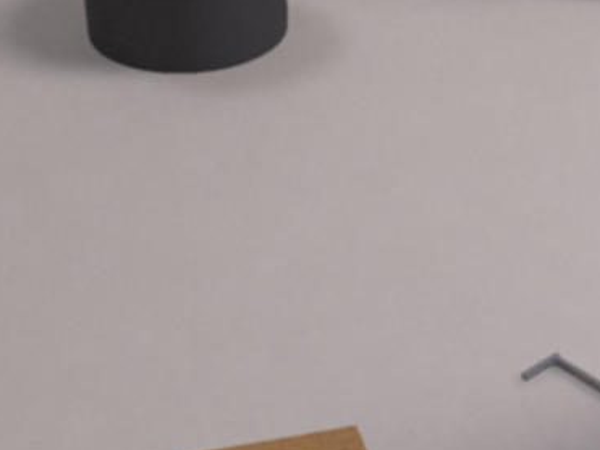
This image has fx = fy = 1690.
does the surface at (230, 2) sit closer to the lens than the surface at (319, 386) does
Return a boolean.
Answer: false
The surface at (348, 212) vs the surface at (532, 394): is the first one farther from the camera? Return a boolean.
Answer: true
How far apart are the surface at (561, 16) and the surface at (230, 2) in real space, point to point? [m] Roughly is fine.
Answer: Around 0.18 m.
